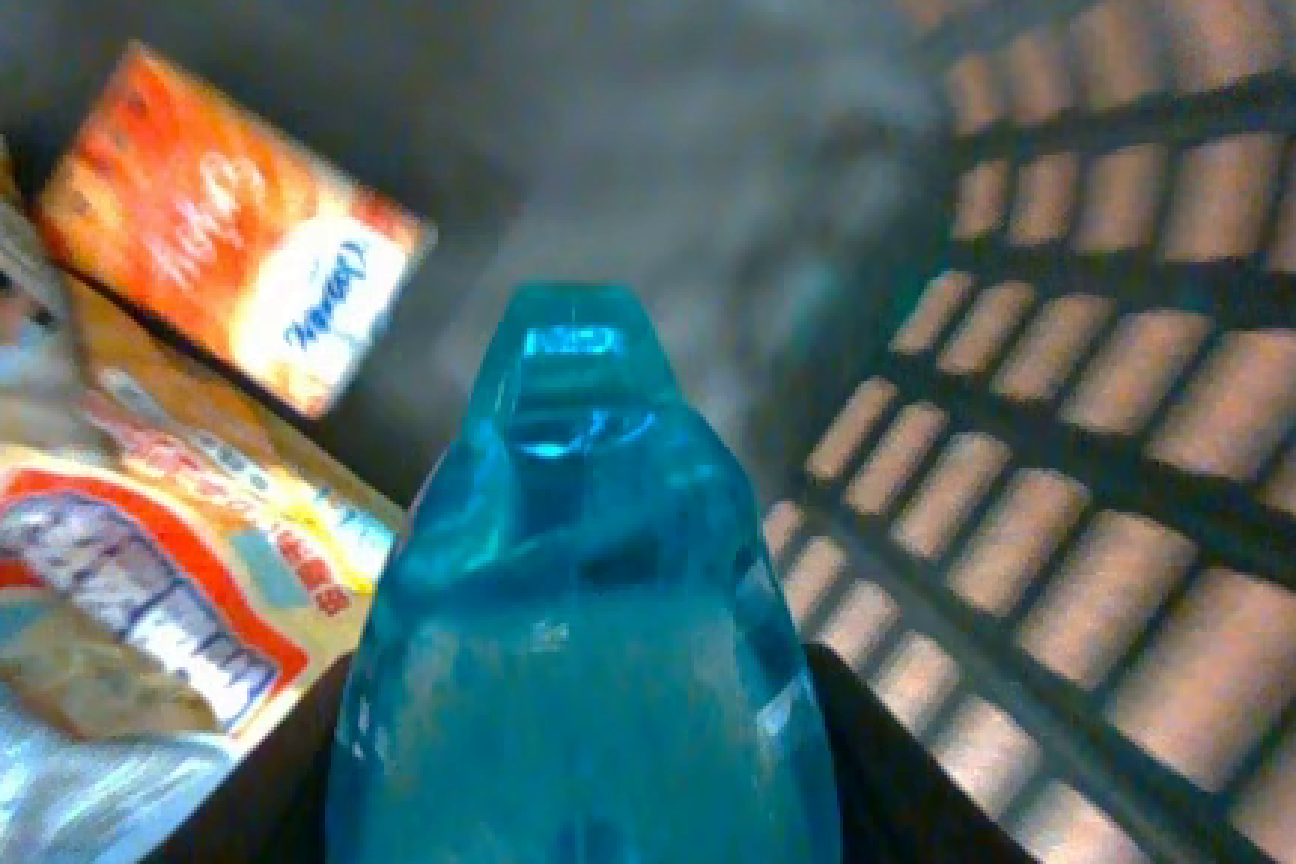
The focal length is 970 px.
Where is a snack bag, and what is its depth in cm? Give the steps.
Location: (198, 213)
Edges: (79, 138), (379, 328)
Apparent size = √((379 - 79)² + (328 - 138)²) = 355 px
Physical size ≈ 7.6 cm
Distance = focal length · physical size / apparent size = 970 · 7.6 / 355 = 20.8 cm
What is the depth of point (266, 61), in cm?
23.5
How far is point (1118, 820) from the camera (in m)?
0.123
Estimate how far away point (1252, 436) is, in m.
0.137
